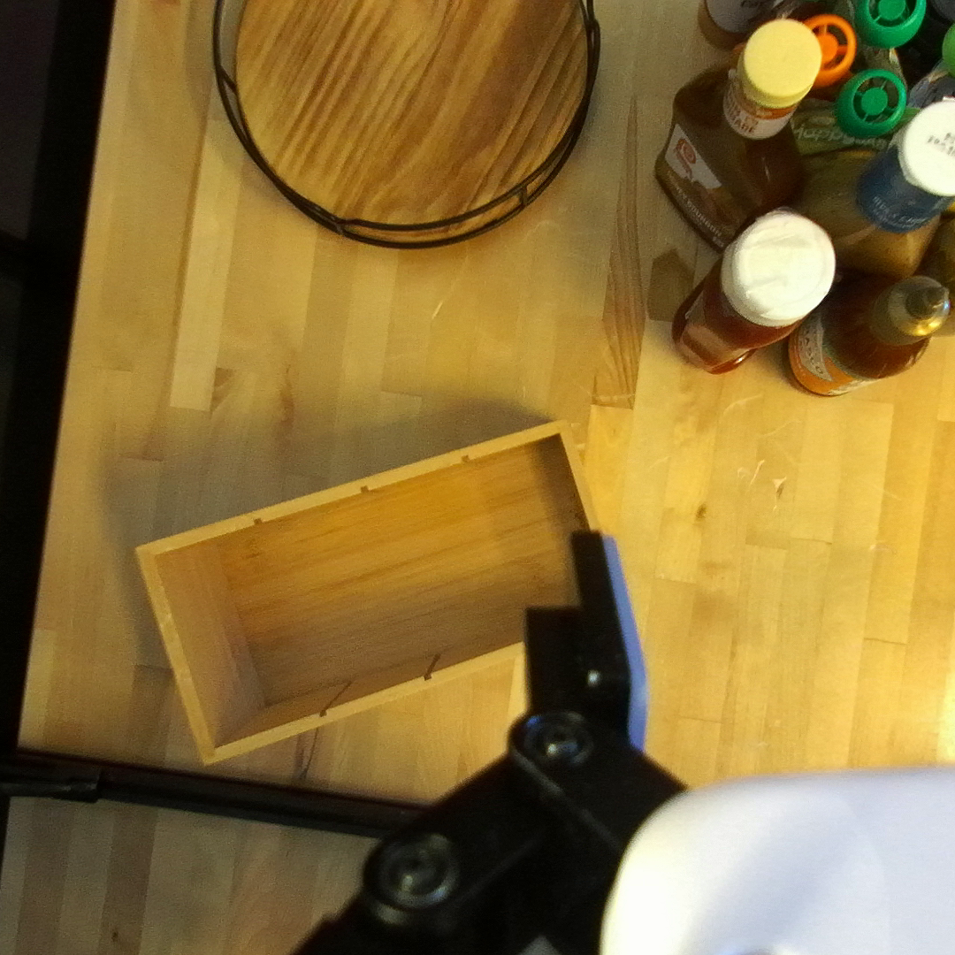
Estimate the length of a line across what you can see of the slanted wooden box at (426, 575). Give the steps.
Real span ≈ 26.6 cm
Edges: (169, 656), (591, 524)
Span in pixels = √((591 - 169)² + (656 - 524)²) = 442 px
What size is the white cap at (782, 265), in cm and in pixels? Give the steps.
Real span ≈ 5.9 cm
Edges: (737, 311), (821, 227)
Span in pixels = √((821 - 737)² + (311 - 227)²) = 119 px
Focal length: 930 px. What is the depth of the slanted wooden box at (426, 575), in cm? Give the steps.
Depth = focal length × real span / span in pixels = 930 × 26.6 / 442 = 56.0 cm
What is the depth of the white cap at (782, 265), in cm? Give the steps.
Depth = focal length × real span / span in pixels = 930 × 5.9 / 119 = 46.1 cm
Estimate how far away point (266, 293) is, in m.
0.62
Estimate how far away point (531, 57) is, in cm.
59.5
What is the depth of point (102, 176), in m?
0.63
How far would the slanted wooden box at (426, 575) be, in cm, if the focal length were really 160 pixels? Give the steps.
Depth = focal length × real span / span in pixels = 160 × 26.6 / 442 = 9.6 cm
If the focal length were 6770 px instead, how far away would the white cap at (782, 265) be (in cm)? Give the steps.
Depth = focal length × real span / span in pixels = 6770 × 5.9 / 119 = 335.7 cm
